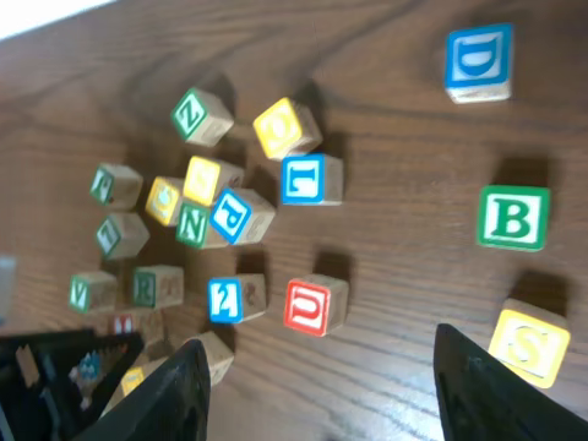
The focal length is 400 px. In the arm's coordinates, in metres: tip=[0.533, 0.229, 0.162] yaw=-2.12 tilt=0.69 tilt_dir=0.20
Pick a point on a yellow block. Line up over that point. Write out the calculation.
Yellow block: at (278, 126)
Going straight down, the gripper lands at: (443, 292)
Offset right in the image ≈ -0.096 m
Offset up in the image ≈ 0.104 m
Image right, in the arm's axes = (cos(yaw), sin(yaw)) = (cos(-2.12), sin(-2.12)) = (-0.522, -0.853)
Image up, in the arm's axes = (-sin(yaw), cos(yaw)) = (0.853, -0.522)
Move = offset right × image right + offset up × image up = -0.096 × (-0.522, -0.853) + 0.104 × (0.853, -0.522) = (0.139, 0.028) m
Goal = tip + move = (0.533, 0.229) + (0.139, 0.028) = (0.672, 0.257) m
Length of the move = √(0.139² + 0.028²) = 0.142 m
Lined up before the move (within 0.02 m)? 0.142 ≥ 0.02, so no
